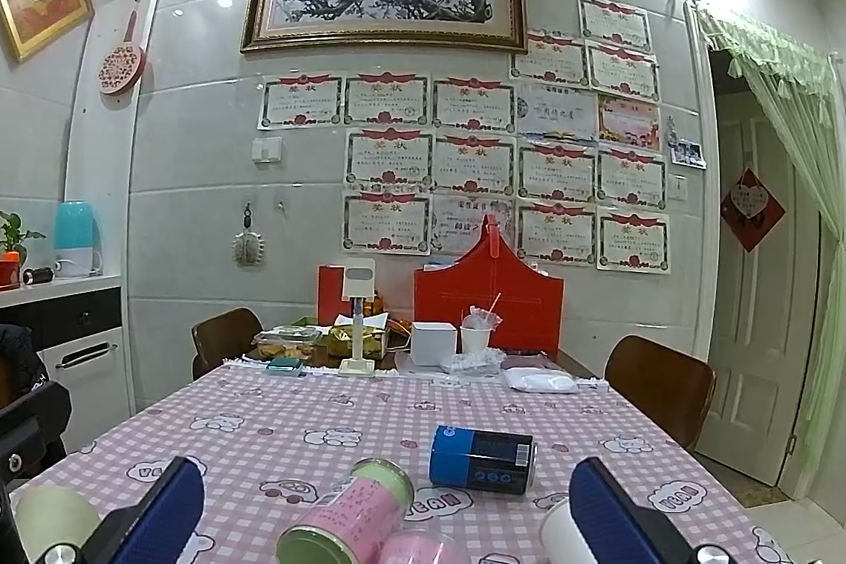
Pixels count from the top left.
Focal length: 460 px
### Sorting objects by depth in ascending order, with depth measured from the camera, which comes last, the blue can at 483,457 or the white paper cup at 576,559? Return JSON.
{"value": "the blue can"}

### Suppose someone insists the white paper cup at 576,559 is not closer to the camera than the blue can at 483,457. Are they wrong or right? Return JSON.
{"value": "wrong"}

